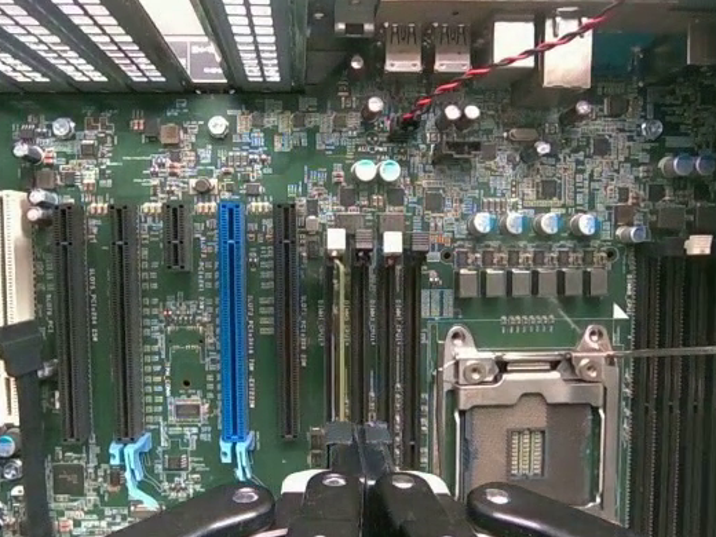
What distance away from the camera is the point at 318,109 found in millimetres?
210

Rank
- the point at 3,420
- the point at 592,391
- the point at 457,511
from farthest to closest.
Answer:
the point at 592,391 → the point at 3,420 → the point at 457,511

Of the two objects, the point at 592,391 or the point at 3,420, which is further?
the point at 592,391

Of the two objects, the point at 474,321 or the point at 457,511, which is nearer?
the point at 457,511

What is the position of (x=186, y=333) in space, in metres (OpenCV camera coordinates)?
(-0.067, 0.026, 0.209)

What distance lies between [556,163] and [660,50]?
5.5cm

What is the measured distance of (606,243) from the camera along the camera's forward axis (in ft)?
0.735

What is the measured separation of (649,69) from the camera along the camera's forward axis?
21.9cm

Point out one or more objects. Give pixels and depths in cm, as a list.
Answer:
- socket [526, 431]: 22.2 cm

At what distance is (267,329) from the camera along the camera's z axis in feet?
0.695

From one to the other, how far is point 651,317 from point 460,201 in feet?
0.300

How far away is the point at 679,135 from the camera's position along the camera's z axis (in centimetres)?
22.6

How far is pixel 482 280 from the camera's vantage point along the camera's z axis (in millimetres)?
216

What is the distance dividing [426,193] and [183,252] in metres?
0.096

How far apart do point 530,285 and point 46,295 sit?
19.0 centimetres

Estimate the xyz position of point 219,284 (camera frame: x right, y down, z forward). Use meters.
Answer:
(-0.052, 0.006, 0.202)

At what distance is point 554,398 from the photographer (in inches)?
8.59

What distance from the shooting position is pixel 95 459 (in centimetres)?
20.7
